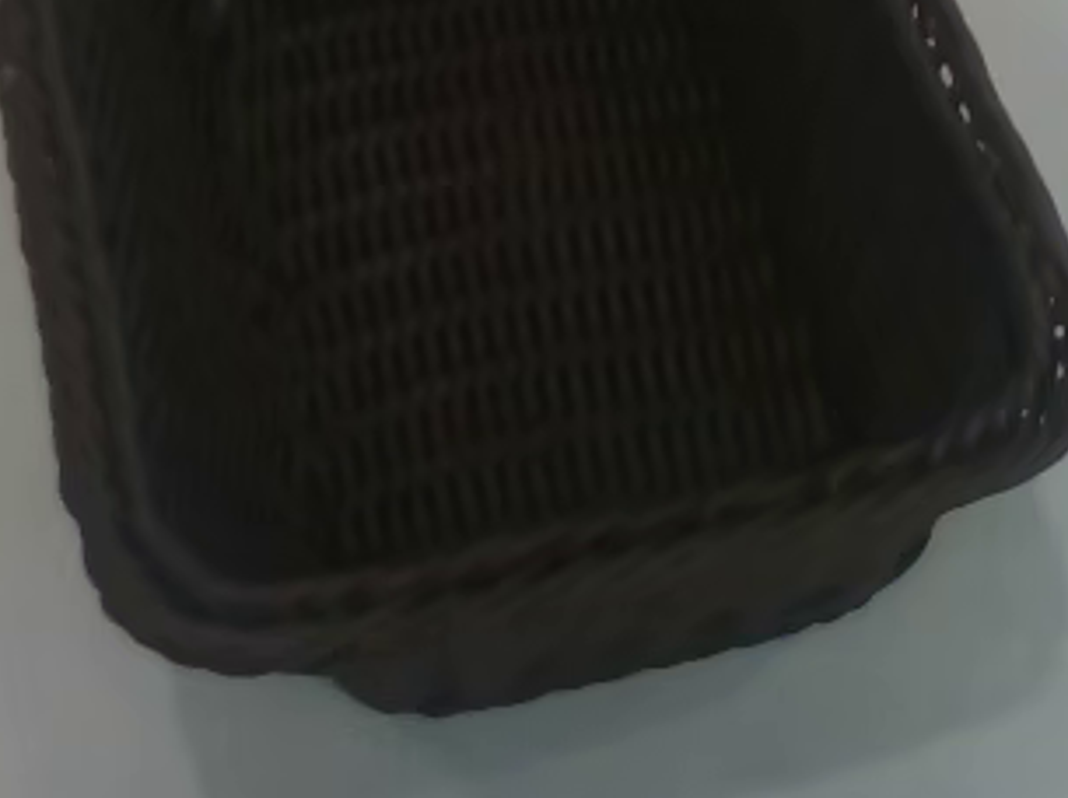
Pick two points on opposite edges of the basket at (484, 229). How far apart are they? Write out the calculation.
Real span ≈ 19.3 cm
Edge pixels: (25, 258), (994, 88)
Apparent span = √((994 − 25)² + (258 − 88)²) = 984 px
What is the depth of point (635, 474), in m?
0.496
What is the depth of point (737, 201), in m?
0.540
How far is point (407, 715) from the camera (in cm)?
46.9
